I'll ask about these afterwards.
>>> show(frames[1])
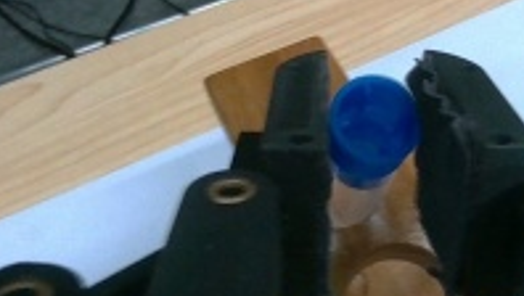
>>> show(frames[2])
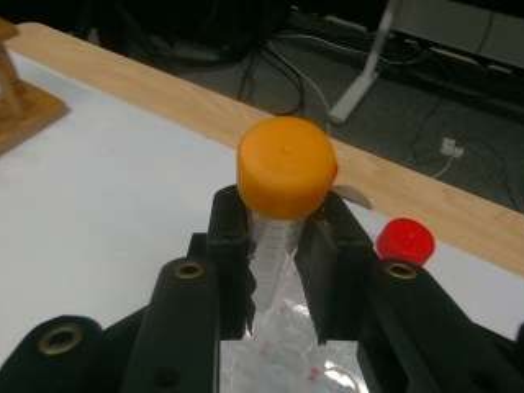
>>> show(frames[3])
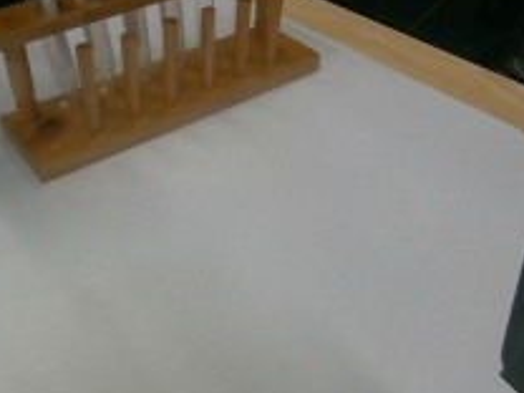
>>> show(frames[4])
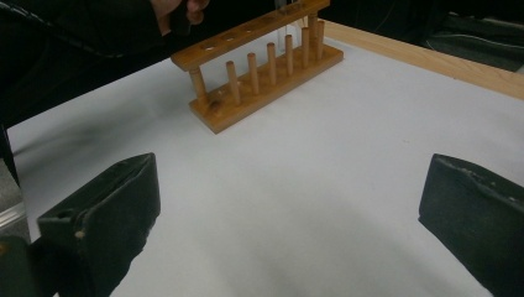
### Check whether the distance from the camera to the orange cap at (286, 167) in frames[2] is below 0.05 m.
No

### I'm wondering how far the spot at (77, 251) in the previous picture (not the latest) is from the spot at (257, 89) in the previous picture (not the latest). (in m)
Approx. 0.194 m

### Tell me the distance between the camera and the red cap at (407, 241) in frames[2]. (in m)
Approx. 0.147 m

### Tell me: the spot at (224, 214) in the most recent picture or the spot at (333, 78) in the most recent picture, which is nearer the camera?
The spot at (224, 214) in the most recent picture

